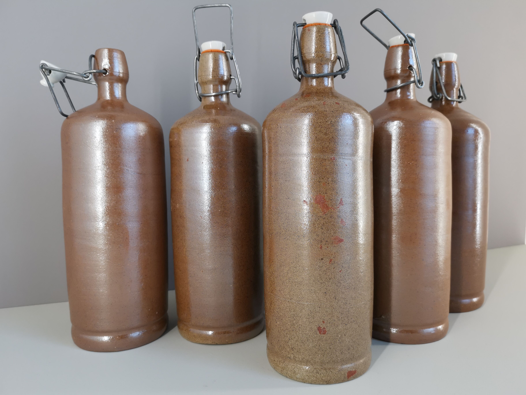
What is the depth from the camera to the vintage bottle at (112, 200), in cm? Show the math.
Edges: (110, 47), (118, 351)
Actual size across the line of sight ≈ 29.2 cm
Apparent size = √((118 - 110)² + (351 - 47)²) = 304 px
Focal length ≈ 410 px
Depth = focal length × actual size / apparent size = 410 × 29.2 / 304 = 39.4 cm
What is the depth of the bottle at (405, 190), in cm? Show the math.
Edges: (403, 37), (405, 343)
Actual size across the line of sight ≈ 29.9 cm
Apparent size = √((405 - 403)² + (343 - 37)²) = 306 px
Depth = focal length × actual size / apparent size = 410 × 29.9 / 306 = 40.1 cm
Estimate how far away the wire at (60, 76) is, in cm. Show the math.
Edges: (56, 105), (107, 70)
Actual size across the line of sight ≈ 5.9 cm
Apparent size = √((107 - 56)² + (105 - 70)²) = 62 px
Depth = focal length × actual size / apparent size = 410 × 5.9 / 62 = 39.0 cm
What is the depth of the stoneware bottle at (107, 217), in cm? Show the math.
Edges: (110, 47), (118, 351)
Actual size across the line of sight ≈ 29.2 cm
Apparent size = √((118 - 110)² + (351 - 47)²) = 304 px
Depth = focal length × actual size / apparent size = 410 × 29.2 / 304 = 39.4 cm
